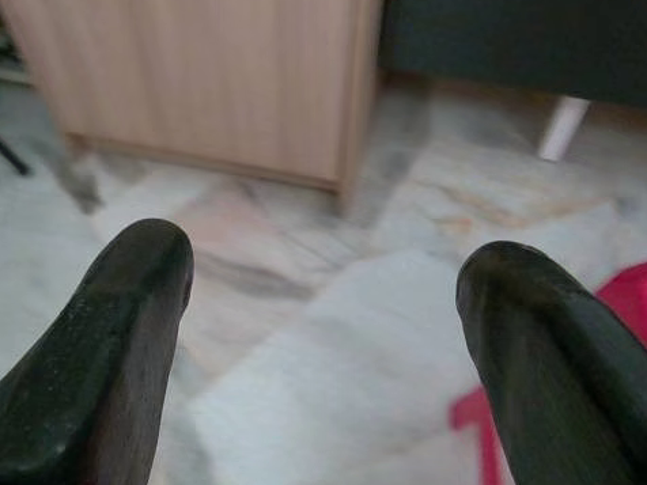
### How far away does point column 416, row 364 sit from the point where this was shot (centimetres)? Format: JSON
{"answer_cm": 84.1}

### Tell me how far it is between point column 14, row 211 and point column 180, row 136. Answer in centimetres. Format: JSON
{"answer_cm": 34.5}

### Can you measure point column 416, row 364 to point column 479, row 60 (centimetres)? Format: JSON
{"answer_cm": 49.0}

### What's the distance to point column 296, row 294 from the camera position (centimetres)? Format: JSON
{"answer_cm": 89.9}

